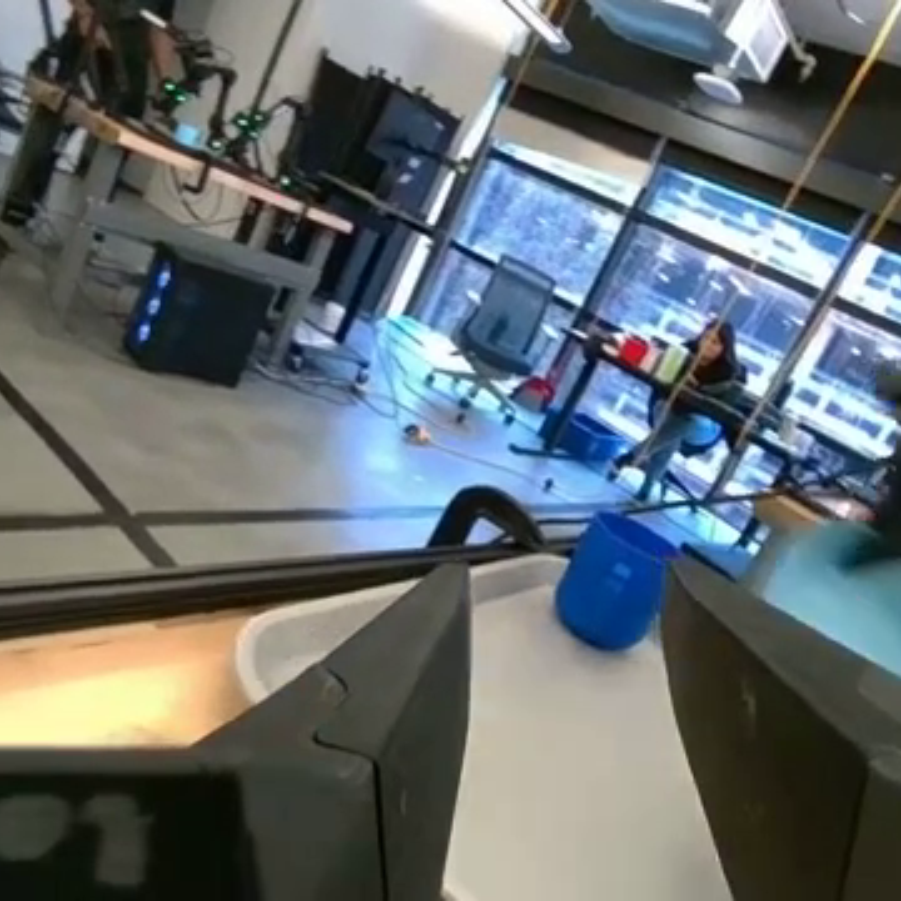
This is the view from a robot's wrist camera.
How far does the tray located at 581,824 sit from the gripper fingertips?
around 0.37 metres
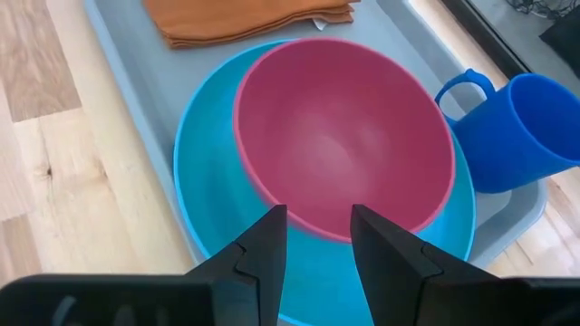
How far does the orange napkin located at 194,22 sit from the gripper fingertips?
around 0.27 metres
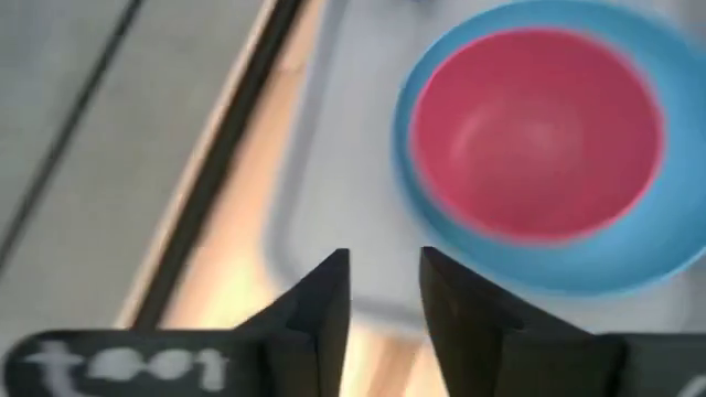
How far does the tray located at 339,208 sit from the gripper fingertips?
around 0.22 metres
